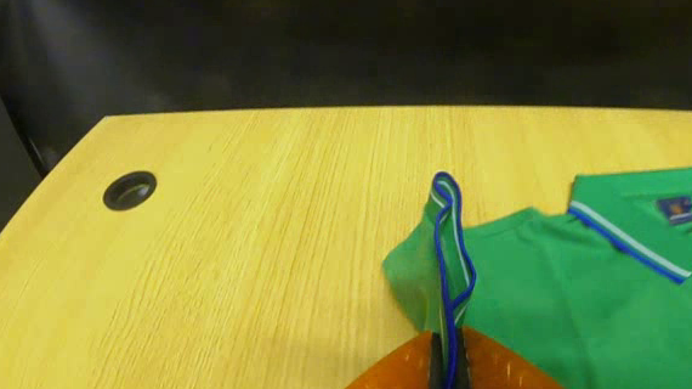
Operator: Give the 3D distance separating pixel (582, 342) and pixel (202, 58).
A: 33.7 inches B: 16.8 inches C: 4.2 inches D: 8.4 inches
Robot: B
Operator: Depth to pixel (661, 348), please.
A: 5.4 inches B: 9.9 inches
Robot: A
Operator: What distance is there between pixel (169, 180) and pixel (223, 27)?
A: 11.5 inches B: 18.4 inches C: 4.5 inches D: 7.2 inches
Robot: D
